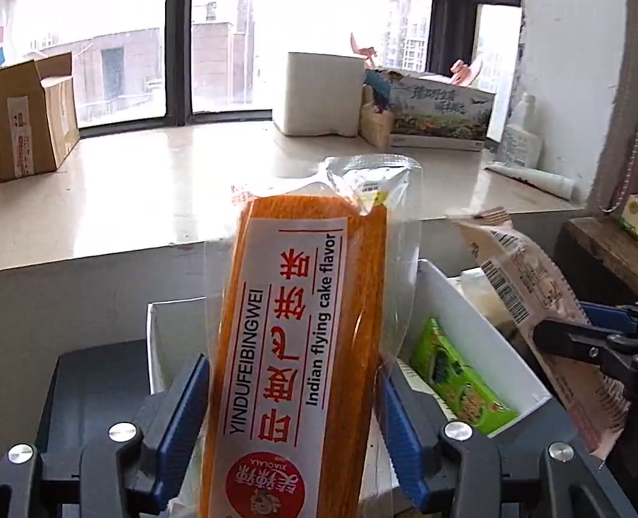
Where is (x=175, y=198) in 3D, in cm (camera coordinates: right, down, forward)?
(-18.5, -7.9, 44.6)

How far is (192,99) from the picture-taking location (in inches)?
30.77

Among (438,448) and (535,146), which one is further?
(535,146)

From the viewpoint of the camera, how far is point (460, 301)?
1.140ft

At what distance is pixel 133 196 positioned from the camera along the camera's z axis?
0.44 m

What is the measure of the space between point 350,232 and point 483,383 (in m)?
0.27

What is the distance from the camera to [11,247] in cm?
31.9

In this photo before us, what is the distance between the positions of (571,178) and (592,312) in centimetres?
60.0

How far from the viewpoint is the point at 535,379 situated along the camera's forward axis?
25.8 centimetres

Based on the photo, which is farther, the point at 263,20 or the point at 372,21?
the point at 372,21

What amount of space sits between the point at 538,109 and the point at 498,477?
856 mm

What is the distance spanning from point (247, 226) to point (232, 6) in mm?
836

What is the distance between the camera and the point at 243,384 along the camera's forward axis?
106 mm

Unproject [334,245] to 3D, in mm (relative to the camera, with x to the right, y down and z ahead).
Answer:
(5, -4, 119)

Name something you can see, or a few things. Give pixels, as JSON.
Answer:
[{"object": "clear-wrapped orange flying-cake pack", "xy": [298, 371]}]

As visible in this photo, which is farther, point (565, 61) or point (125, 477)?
point (565, 61)

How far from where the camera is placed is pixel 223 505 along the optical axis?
0.09m

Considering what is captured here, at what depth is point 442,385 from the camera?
0.35 meters
